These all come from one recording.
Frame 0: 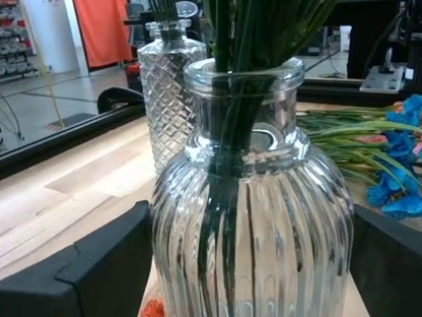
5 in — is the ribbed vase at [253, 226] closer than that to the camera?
Yes

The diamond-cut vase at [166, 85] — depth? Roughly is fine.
10 in from the camera.

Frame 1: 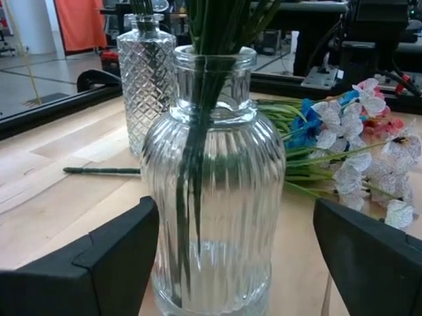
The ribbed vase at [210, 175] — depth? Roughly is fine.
Roughly 3 in.

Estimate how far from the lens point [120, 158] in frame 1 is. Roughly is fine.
12 in.

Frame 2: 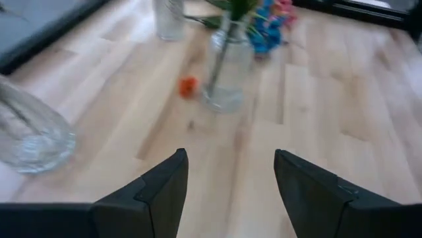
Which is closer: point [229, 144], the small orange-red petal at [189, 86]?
Point [229, 144].

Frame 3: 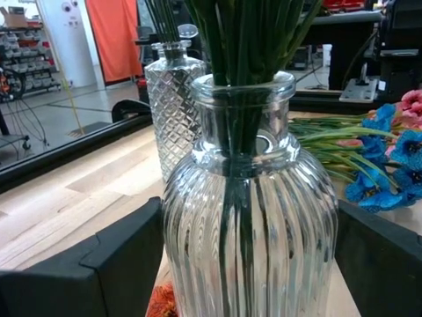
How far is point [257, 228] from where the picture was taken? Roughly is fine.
Roughly 3 in from the viewpoint.

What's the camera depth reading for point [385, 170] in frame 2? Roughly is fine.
Roughly 11 in from the viewpoint.

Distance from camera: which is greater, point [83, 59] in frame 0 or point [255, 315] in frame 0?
My answer is point [83, 59] in frame 0.

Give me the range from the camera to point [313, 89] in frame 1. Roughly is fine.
19 in, roughly.

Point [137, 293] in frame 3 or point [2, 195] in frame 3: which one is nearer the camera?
Point [137, 293] in frame 3 is nearer the lens.

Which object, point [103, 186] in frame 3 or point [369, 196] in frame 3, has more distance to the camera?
Point [103, 186] in frame 3 is farther.

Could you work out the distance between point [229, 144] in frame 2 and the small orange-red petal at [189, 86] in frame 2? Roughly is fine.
The distance is about 4 in.

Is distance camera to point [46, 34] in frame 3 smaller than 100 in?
No

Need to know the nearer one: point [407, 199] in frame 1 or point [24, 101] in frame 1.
point [407, 199] in frame 1

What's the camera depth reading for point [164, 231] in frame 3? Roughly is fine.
4 in, roughly.

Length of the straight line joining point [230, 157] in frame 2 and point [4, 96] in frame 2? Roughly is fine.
Straight line: 9 in.

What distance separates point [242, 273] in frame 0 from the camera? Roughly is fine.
Roughly 3 in.

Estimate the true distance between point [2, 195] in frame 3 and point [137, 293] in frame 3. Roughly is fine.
About 11 in apart.

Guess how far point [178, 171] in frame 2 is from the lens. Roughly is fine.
That's 3 in.

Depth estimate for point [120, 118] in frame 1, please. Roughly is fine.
Maybe 15 in.

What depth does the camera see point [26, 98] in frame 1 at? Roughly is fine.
Point [26, 98] in frame 1 sits about 123 in away.

